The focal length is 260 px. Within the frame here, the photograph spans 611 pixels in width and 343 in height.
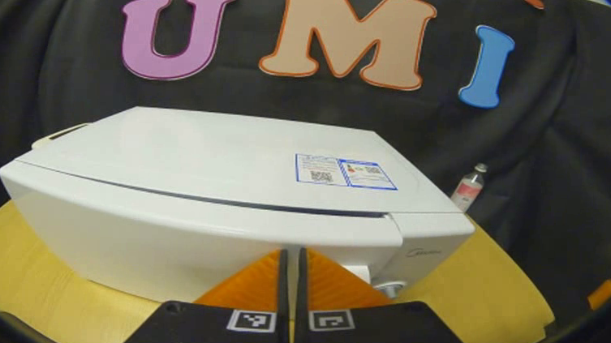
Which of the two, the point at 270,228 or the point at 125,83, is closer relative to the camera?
the point at 270,228

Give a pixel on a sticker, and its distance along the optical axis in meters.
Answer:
[346, 172], 0.222 meters

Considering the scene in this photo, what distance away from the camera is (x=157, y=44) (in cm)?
44.1

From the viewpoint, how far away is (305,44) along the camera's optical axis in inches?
17.46

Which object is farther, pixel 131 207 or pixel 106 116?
pixel 106 116

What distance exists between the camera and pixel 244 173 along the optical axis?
0.191 m

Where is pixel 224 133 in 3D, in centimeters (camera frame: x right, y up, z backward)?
(-8.7, 4.6, -26.5)

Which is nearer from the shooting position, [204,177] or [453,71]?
[204,177]

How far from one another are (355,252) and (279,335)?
0.090 metres

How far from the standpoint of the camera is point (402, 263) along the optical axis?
17.9cm

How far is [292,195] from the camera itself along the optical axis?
173 mm

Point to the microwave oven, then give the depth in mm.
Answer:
[230, 203], 155 mm

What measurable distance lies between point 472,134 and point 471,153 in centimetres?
6.6

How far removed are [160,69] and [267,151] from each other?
1.431ft

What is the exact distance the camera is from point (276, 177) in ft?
0.631

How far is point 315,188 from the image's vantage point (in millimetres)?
187

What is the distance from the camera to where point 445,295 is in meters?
0.345

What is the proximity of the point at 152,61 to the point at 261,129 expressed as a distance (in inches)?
15.71

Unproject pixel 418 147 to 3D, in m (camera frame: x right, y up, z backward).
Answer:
(0.270, 0.063, -0.575)
